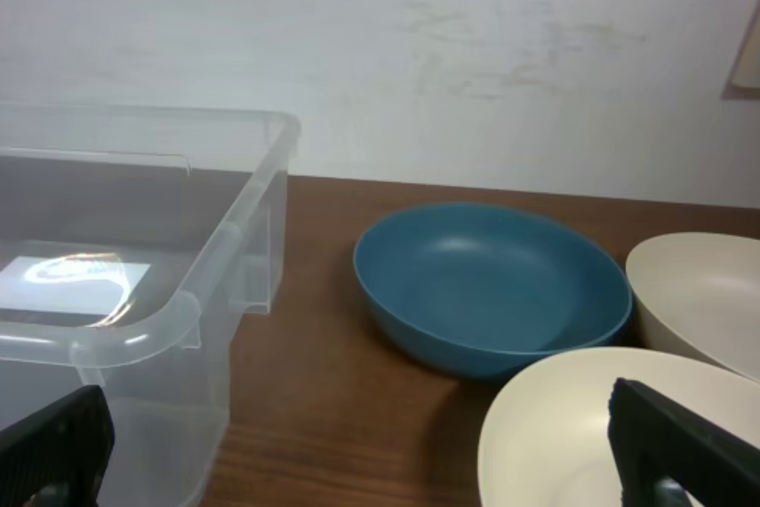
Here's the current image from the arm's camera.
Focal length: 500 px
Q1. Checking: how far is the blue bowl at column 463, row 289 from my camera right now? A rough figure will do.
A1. about 42cm

